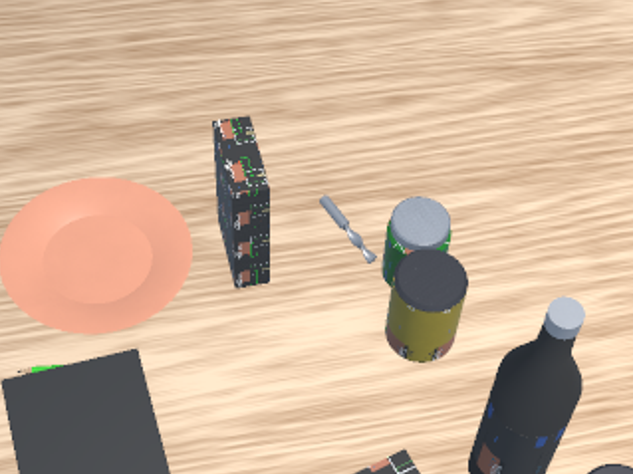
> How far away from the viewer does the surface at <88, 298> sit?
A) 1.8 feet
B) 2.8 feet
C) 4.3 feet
C
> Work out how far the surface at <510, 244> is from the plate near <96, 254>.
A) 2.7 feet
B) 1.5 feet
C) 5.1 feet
B
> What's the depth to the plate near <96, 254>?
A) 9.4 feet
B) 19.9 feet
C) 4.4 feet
C
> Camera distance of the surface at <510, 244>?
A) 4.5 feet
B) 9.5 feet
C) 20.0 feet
A
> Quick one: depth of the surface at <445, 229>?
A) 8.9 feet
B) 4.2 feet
B
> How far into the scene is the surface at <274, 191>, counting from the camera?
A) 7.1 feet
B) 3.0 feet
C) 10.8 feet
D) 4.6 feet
D
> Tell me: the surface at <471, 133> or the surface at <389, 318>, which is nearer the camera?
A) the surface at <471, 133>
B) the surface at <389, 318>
B
